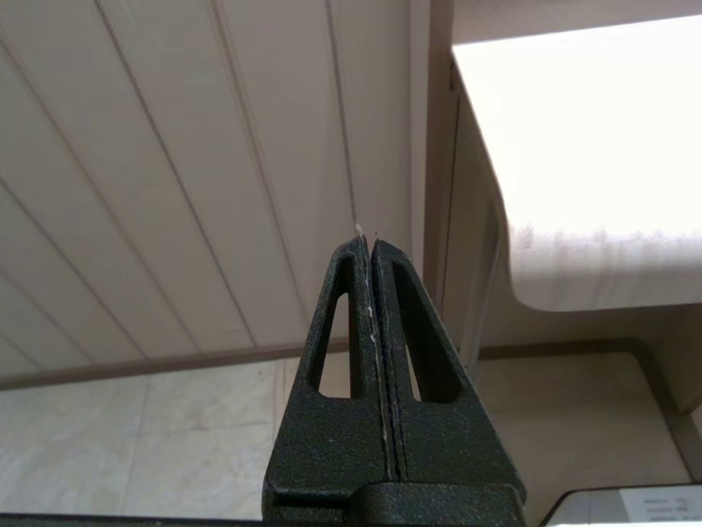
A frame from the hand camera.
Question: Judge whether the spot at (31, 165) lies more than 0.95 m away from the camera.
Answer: no

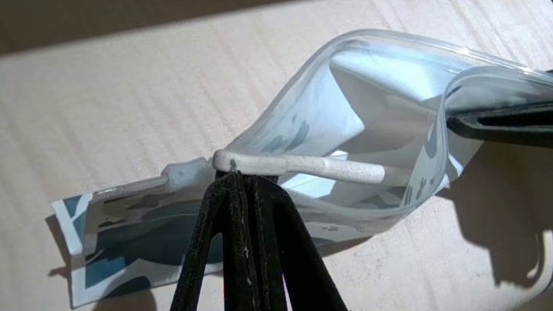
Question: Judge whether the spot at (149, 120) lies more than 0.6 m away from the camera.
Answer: no

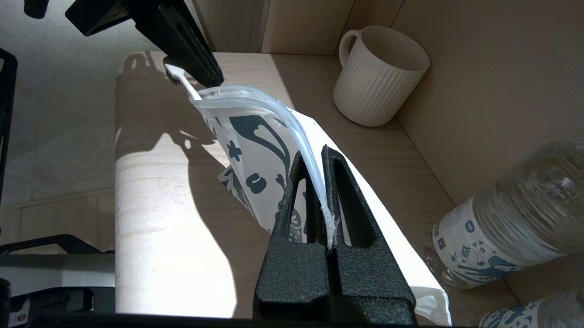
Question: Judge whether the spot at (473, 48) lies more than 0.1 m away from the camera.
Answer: yes

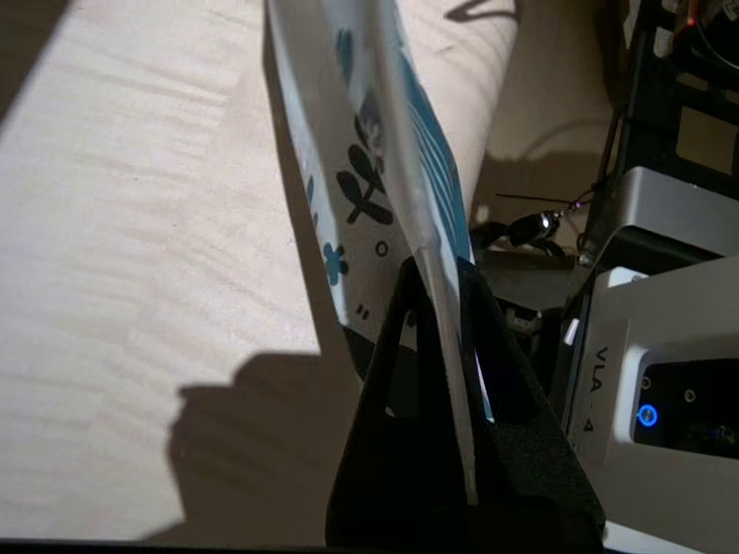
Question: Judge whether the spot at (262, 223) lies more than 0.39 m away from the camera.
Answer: no

